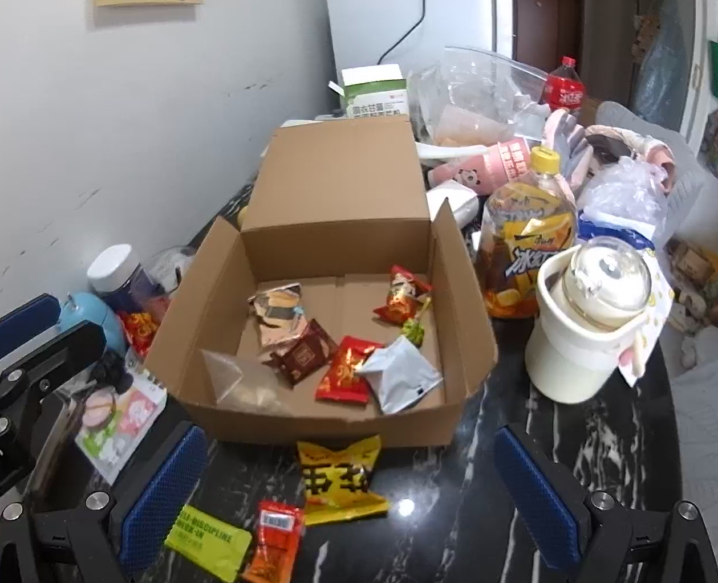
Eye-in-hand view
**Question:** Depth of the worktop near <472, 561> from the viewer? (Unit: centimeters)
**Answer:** 21 centimeters

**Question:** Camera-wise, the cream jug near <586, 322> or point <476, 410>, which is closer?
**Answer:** the cream jug near <586, 322>

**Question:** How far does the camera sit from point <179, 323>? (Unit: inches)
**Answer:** 11 inches

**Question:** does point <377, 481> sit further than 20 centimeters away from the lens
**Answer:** yes

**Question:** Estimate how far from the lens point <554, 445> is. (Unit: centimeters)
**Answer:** 28 centimeters

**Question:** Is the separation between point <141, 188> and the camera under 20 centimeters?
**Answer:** no

